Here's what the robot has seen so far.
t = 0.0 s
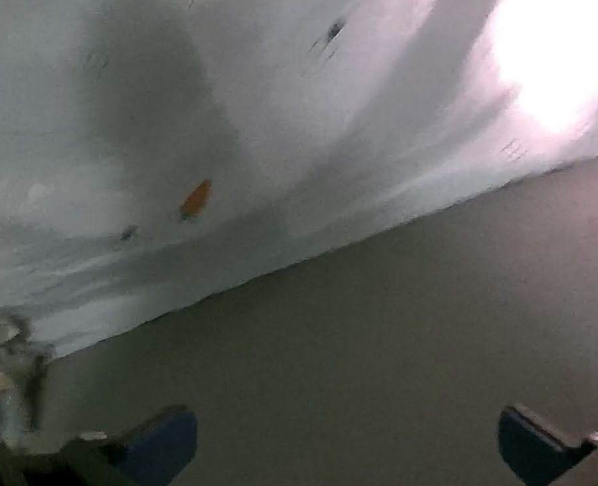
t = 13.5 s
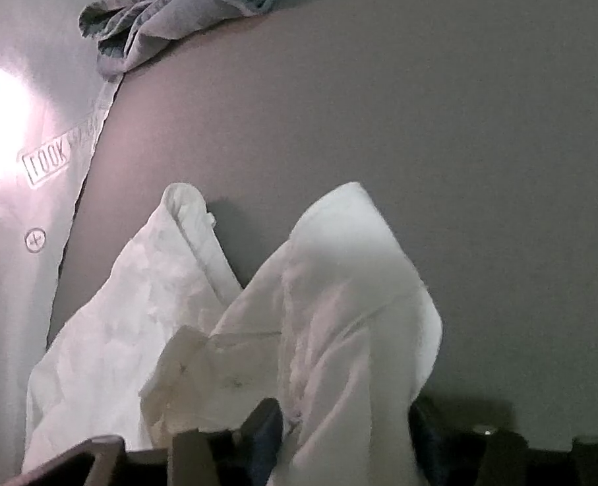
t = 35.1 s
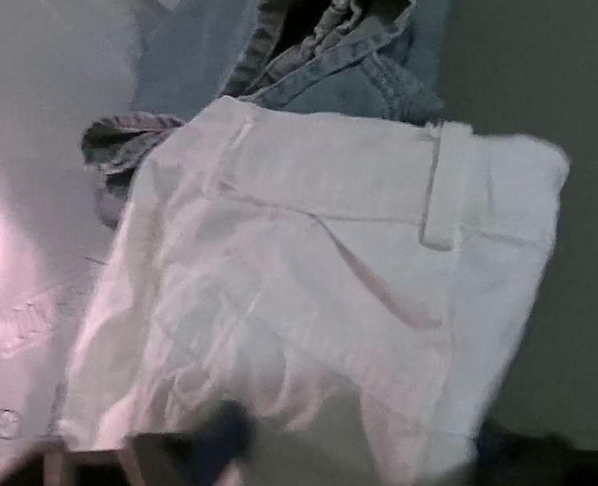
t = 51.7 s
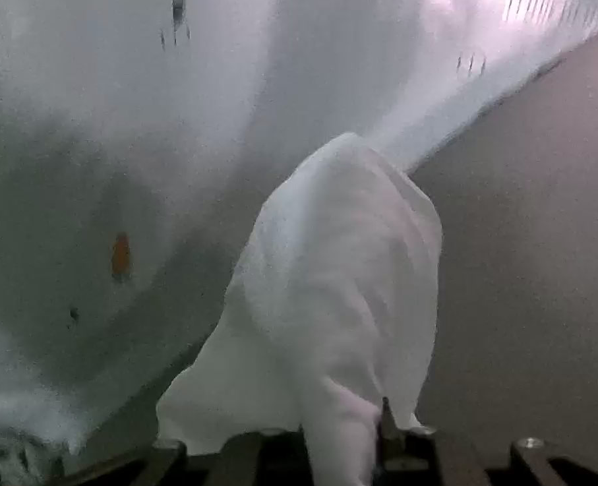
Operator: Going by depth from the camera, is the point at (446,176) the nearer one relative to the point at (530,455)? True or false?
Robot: false
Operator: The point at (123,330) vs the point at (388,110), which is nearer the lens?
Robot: the point at (388,110)
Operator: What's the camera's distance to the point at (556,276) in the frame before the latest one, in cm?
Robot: around 14.9 centimeters
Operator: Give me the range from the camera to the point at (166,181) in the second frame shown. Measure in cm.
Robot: around 35.8 centimeters
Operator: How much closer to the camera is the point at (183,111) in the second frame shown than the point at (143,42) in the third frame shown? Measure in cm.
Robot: 8.6 centimeters
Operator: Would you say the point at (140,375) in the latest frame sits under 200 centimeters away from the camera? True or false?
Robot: true
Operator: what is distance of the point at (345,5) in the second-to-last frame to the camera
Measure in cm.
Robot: around 20.3 centimeters
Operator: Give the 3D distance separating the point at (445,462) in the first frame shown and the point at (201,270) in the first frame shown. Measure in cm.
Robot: around 47.3 centimeters
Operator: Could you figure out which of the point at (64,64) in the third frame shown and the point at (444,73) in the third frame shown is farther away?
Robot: the point at (64,64) in the third frame shown
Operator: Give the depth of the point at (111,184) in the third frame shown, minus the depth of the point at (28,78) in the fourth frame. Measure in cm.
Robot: -7.4 centimeters
